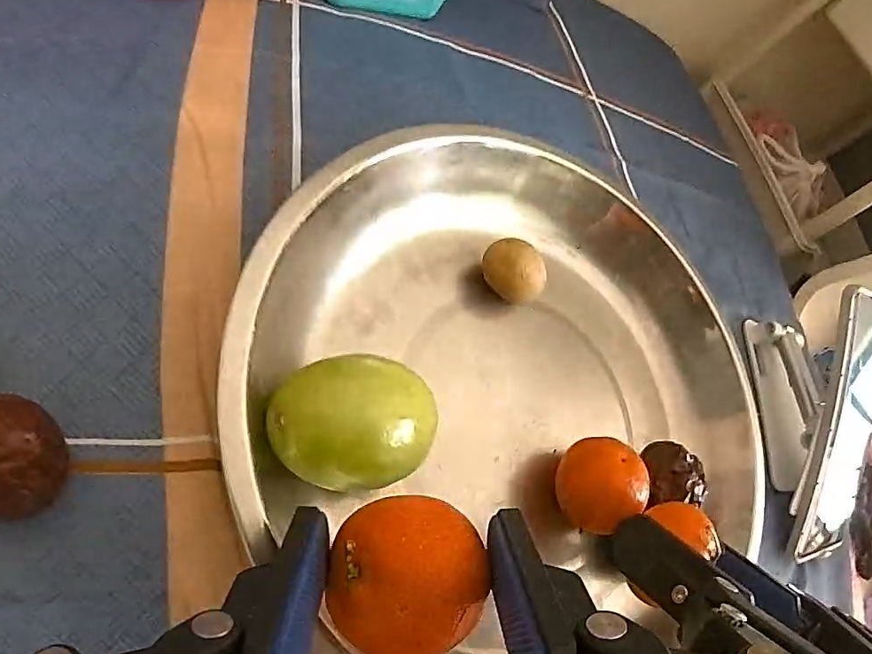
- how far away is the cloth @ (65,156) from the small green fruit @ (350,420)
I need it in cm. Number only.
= 13.6
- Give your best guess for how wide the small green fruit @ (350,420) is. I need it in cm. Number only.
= 4.6
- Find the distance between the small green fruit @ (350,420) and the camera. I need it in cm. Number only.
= 13.5
